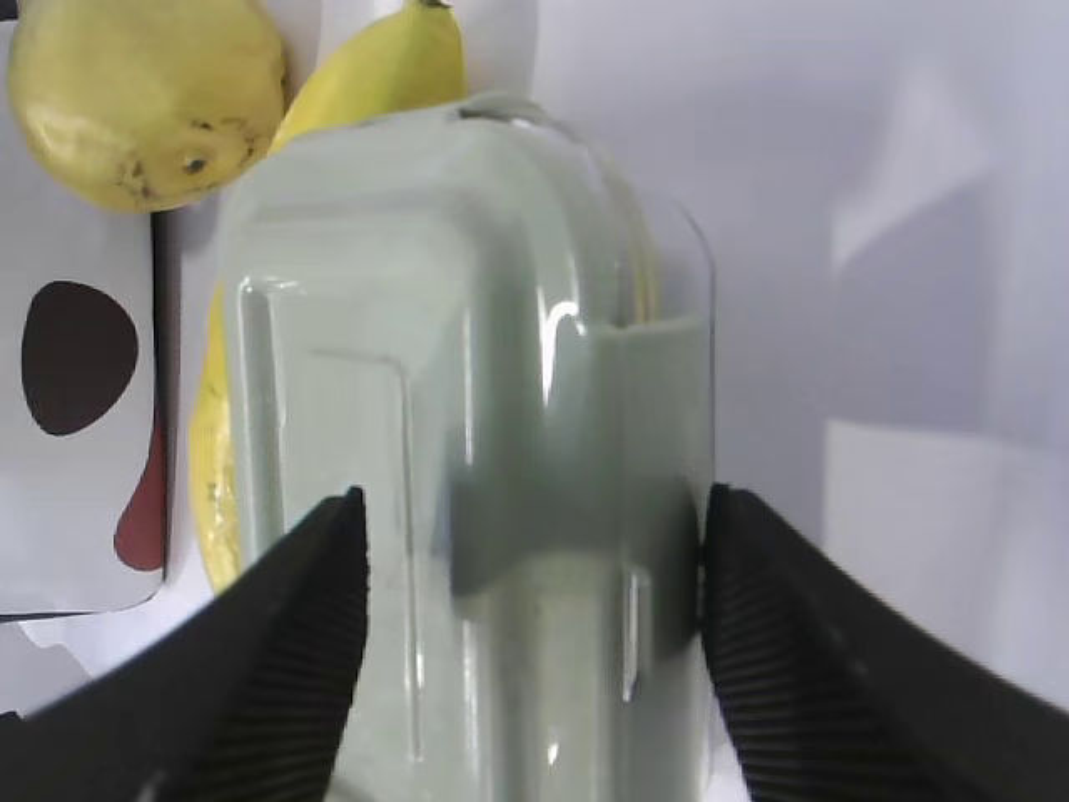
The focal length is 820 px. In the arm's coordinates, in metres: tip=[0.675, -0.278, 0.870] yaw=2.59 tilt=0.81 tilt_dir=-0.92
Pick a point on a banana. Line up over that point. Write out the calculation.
Banana: pixel (383, 69)
Going straight down, the gripper lands at: (530, 542)
Error right in the image ~ -0.070 m
Error up in the image ~ 0.079 m
Image right, in the arm's axes = (cos(yaw), sin(yaw)) = (cos(2.59), sin(2.59)) = (-0.852, 0.524)
Image up, in the arm's axes = (-sin(yaw), cos(yaw)) = (-0.524, -0.852)
Move = error right * image right + error up * image up = -0.070 * (-0.852, 0.524) + 0.079 * (-0.524, -0.852) = (0.018, -0.104) m
Target = tip + move = (0.675, -0.278) + (0.018, -0.104) = (0.693, -0.382) m
Distance to move = sqrt(0.018**2 + (-0.104)**2) = 0.106 m
Lined up to begin with (within 0.02 m)? 0.106 >= 0.02, so no
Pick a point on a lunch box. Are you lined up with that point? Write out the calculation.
Lunch box: pixel (483, 333)
Going straight down, the gripper lands at: (530, 542)
Error right in the image ~ 0.006 m, after correcting for the viewing angle (in raw pixels, the point is left of the landing spot)
Error up in the image ~ 0.033 m
Image right, in the arm's axes = (cos(yaw), sin(yaw)) = (cos(2.59), sin(2.59)) = (-0.852, 0.524)
Image up, in the arm's axes = (-sin(yaw), cos(yaw)) = (-0.524, -0.852)
Move = error right * image right + error up * image up = 0.006 * (-0.852, 0.524) + 0.033 * (-0.524, -0.852) = (-0.022, -0.025) m
Target = tip + move = (0.675, -0.278) + (-0.022, -0.025) = (0.653, -0.303) m
Distance to move = sqrt((-0.022)**2 + (-0.025)**2) = 0.033 m
Lined up (within 0.02 m)? 0.033 >= 0.02, so no
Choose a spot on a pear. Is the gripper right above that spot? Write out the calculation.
Pear: pixel (142, 86)
Going straight down, the gripper lands at: (530, 542)
Error right in the image ~ -0.138 m
Error up in the image ~ 0.081 m
Image right, in the arm's axes = (cos(yaw), sin(yaw)) = (cos(2.59), sin(2.59)) = (-0.852, 0.524)
Image up, in the arm's axes = (-sin(yaw), cos(yaw)) = (-0.524, -0.852)
Move = error right * image right + error up * image up = -0.138 * (-0.852, 0.524) + 0.081 * (-0.524, -0.852) = (0.075, -0.141) m
Target = tip + move = (0.675, -0.278) + (0.075, -0.141) = (0.750, -0.419) m
Distance to move = sqrt(0.075**2 + (-0.141)**2) = 0.160 m
Lined up (within 0.02 m)? 0.160 >= 0.02, so no
